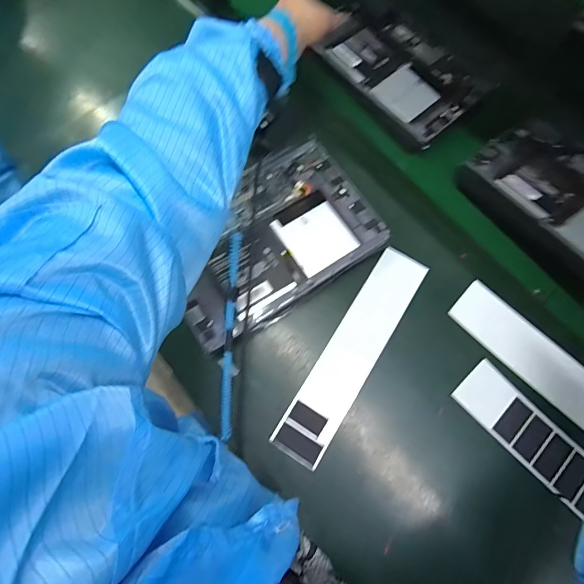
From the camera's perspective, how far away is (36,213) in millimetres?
229

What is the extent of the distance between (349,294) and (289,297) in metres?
0.079

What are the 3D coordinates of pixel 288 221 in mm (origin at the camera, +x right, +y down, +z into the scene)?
(-3, -86, 476)

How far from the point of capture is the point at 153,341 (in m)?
0.251

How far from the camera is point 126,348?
0.711ft

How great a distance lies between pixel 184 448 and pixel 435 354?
32.9cm

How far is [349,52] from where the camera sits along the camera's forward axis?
1.845ft

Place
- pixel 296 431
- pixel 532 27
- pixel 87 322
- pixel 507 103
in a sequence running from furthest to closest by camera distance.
pixel 532 27 > pixel 507 103 > pixel 296 431 > pixel 87 322

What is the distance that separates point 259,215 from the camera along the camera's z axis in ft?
1.569

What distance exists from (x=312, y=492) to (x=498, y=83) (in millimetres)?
601

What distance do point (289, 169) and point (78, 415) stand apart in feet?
1.313

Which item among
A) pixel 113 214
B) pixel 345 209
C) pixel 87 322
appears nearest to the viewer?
pixel 87 322

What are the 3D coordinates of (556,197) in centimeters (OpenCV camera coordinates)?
(32.7, -11.7, 47.5)

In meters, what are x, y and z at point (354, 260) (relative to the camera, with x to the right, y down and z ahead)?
(0.075, -0.038, 0.461)

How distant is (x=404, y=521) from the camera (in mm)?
415

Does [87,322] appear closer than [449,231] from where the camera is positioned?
Yes

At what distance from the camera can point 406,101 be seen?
21.30 inches

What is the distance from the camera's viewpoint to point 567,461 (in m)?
0.430

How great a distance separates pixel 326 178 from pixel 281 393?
269 mm

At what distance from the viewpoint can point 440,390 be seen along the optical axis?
0.446m

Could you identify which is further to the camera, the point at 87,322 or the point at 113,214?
the point at 113,214

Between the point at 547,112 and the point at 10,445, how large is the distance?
695mm
